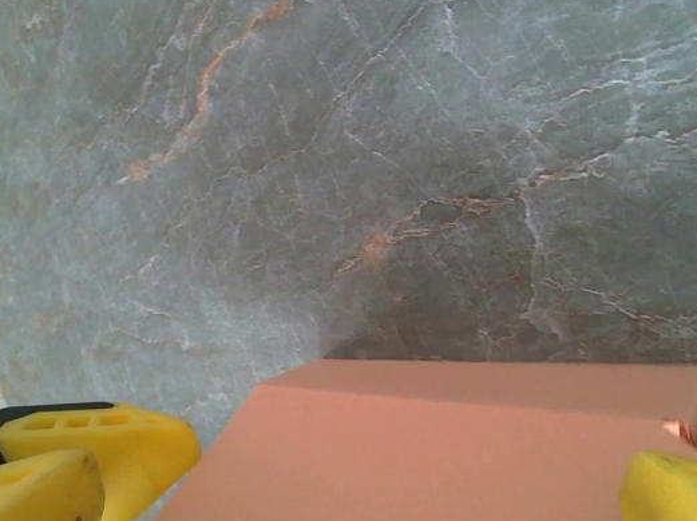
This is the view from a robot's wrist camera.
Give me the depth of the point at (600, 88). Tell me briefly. 14.0cm, roughly.
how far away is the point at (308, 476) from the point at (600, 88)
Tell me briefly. ~13.5cm
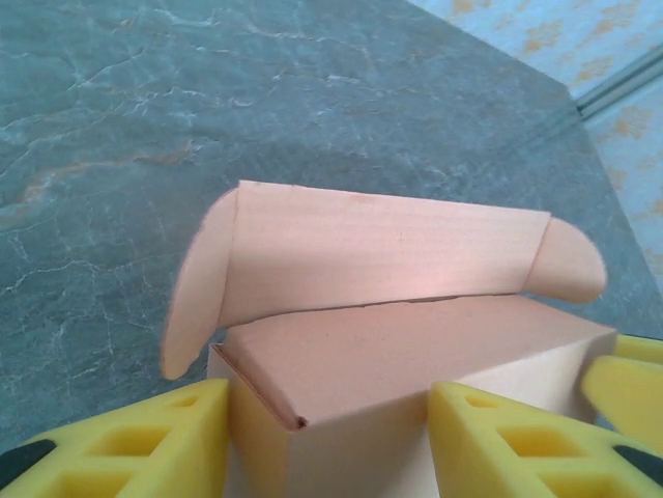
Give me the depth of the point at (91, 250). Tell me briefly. 17.9cm, roughly.
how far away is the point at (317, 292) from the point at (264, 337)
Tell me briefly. ~2.5cm
